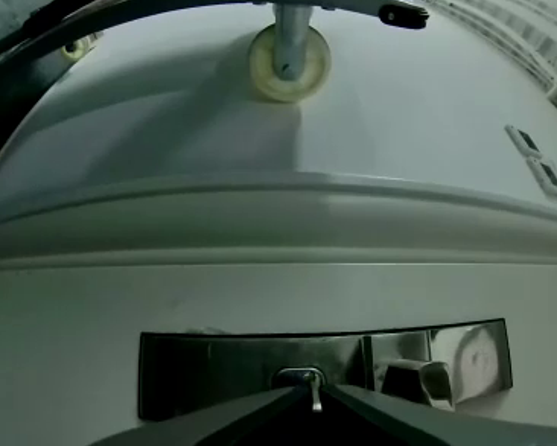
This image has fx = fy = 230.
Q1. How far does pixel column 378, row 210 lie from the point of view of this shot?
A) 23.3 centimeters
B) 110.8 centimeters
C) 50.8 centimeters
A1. A) 23.3 centimeters

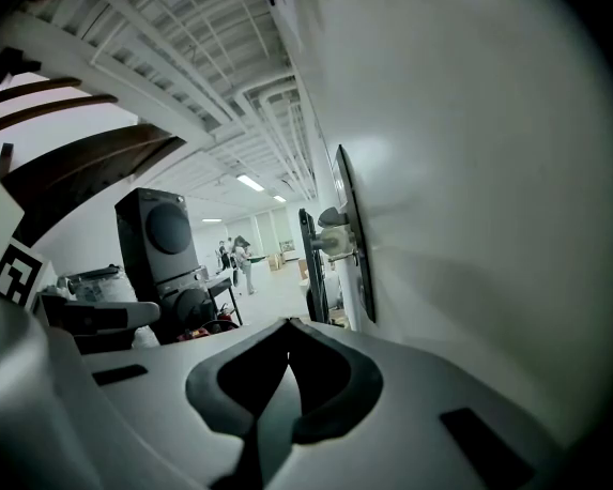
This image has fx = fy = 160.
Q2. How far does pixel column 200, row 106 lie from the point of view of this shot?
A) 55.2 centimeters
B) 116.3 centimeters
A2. B) 116.3 centimeters

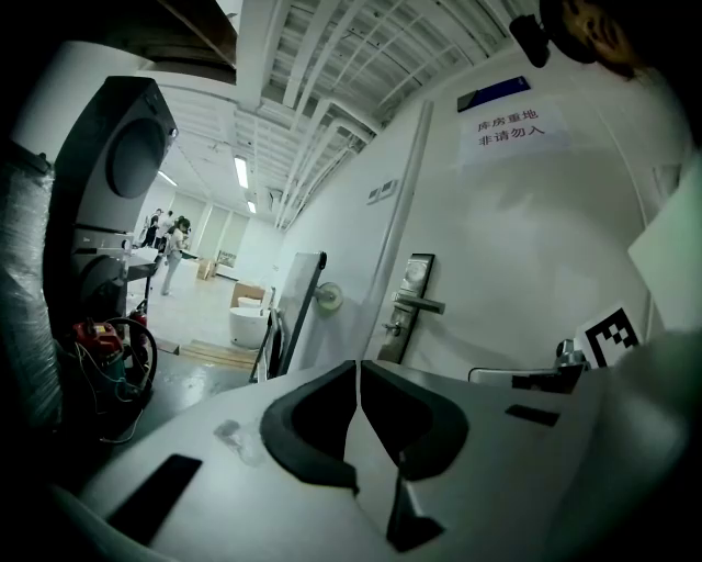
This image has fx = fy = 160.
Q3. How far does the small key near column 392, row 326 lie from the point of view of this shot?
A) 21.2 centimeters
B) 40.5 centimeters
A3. B) 40.5 centimeters

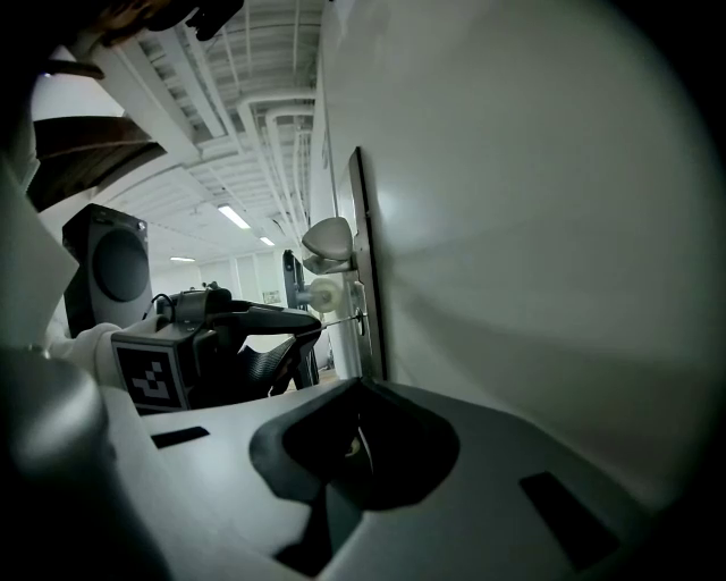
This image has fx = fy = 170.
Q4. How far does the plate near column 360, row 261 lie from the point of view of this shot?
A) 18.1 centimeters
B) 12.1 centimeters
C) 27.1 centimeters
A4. A) 18.1 centimeters

